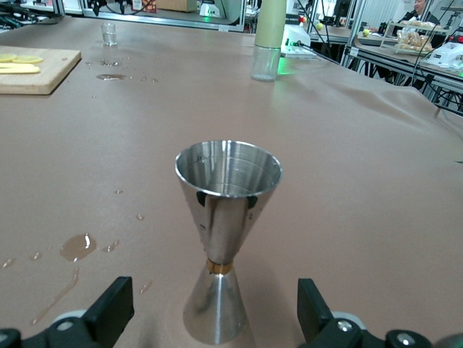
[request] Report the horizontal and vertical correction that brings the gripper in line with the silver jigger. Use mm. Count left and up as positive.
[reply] (-9, +63)
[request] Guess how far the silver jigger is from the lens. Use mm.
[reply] 143
